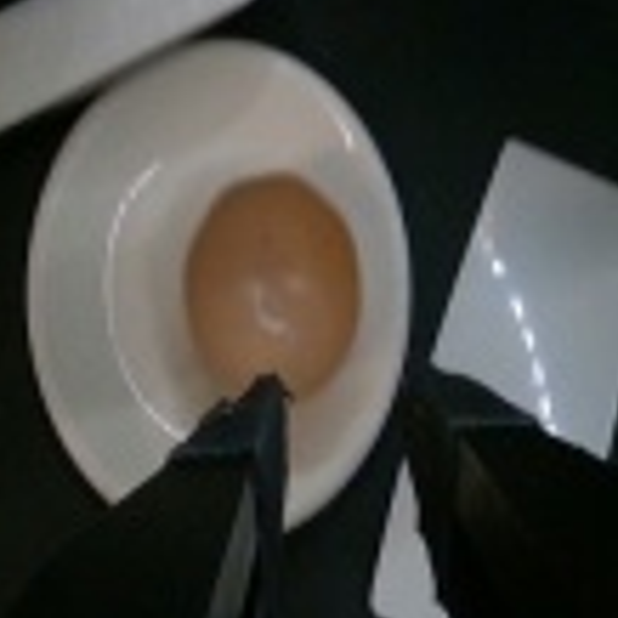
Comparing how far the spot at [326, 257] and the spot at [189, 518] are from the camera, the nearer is the spot at [189, 518].
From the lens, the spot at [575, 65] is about 26.0 centimeters away.
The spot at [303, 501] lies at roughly 23.1 centimeters from the camera.
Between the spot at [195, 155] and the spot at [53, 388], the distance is 5.9 centimeters.
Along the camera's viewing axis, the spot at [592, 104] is 25.8 centimeters out.
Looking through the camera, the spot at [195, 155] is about 23.9 centimeters away.
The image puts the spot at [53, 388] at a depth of 22.8 centimeters.
